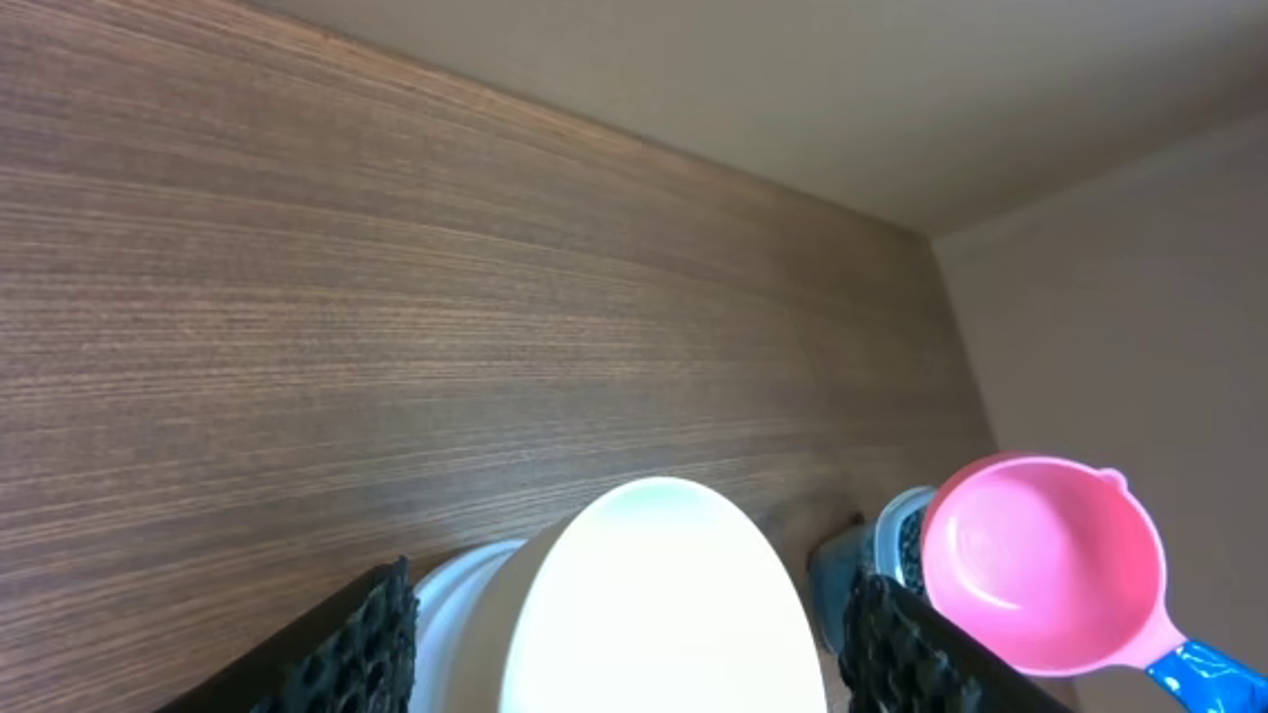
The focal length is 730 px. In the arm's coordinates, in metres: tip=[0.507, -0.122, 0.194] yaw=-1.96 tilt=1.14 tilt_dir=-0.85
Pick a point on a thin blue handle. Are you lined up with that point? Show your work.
Thin blue handle: pixel (1233, 696)
Where the gripper would land if lowered vertically: (178, 675)
Gap right in the image: about 0.244 m
Gap up in the image: about -0.003 m
Image right, in the arm's axes = (cos(yaw), sin(yaw)) = (cos(-1.96), sin(-1.96)) = (-0.379, -0.925)
Image up, in the arm's axes = (-sin(yaw), cos(yaw)) = (0.925, -0.379)
Move = gap right * image right + gap up * image up = 0.244 * (-0.379, -0.925) + (-0.003) * (0.925, -0.379) = (-0.095, -0.225) m
Goal = tip + move = (0.507, -0.122) + (-0.095, -0.225) = (0.412, -0.347) m
Distance to move = sqrt((-0.095)^2 + (-0.225)^2) = 0.244 m
Lined up (within 0.02 m)? 0.244 >= 0.02, so no
